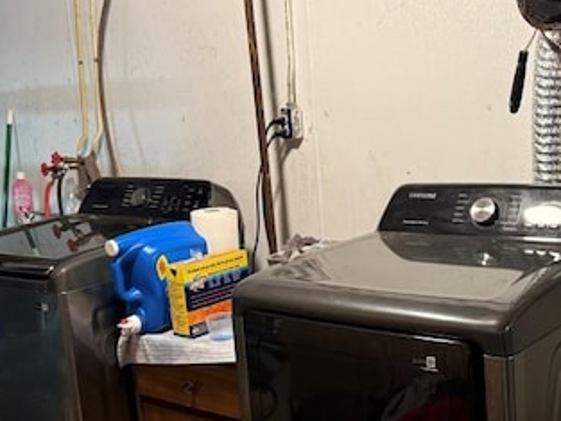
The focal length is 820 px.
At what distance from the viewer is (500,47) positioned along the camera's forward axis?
2154 millimetres

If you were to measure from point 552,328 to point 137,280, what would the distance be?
1.23 m

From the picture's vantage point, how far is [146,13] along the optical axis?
3.02m

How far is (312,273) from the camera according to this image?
1.68 metres

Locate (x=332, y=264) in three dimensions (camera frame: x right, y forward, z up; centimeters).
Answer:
(11, 175, -12)

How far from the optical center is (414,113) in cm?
237

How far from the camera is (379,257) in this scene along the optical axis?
178 cm

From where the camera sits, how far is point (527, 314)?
134 cm

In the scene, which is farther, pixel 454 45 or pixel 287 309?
pixel 454 45

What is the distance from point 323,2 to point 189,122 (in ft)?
2.29

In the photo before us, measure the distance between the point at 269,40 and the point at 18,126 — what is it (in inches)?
56.9

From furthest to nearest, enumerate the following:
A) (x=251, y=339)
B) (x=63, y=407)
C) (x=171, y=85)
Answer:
(x=171, y=85) → (x=63, y=407) → (x=251, y=339)

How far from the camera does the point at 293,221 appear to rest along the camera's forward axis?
8.94 ft

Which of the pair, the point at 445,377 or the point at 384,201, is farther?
the point at 384,201

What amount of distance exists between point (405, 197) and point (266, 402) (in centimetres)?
67

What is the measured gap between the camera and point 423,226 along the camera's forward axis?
2000mm

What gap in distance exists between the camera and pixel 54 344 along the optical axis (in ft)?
7.25

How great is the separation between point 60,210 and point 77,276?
4.44 feet

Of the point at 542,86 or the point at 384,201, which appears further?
the point at 384,201

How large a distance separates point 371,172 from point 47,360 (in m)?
1.06

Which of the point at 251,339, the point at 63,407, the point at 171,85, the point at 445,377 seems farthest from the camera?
the point at 171,85

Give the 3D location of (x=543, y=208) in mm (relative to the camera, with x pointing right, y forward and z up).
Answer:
(597, 1806, 5)

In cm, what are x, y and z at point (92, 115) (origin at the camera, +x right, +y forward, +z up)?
(-72, 331, 37)
